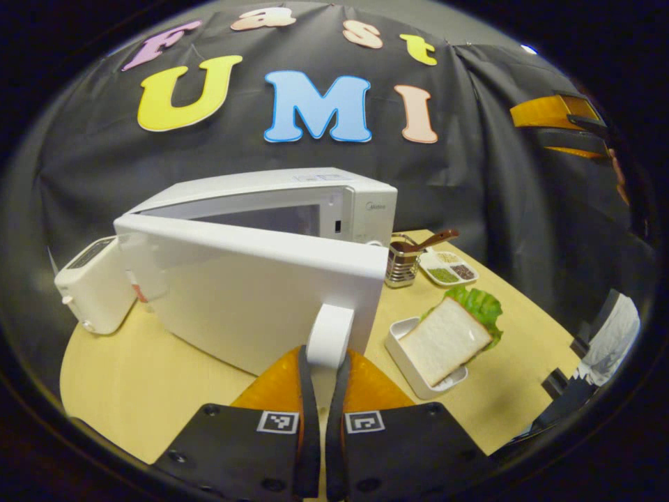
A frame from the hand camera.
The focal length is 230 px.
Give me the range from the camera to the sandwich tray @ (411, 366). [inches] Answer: roughly 10.8 inches
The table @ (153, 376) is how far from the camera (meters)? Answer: roughly 0.223 meters
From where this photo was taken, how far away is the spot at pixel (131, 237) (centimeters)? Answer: roughly 16.2 centimeters
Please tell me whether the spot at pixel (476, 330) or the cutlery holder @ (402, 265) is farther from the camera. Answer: the cutlery holder @ (402, 265)
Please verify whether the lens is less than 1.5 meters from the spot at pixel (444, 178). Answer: yes
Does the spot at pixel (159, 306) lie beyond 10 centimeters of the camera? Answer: yes
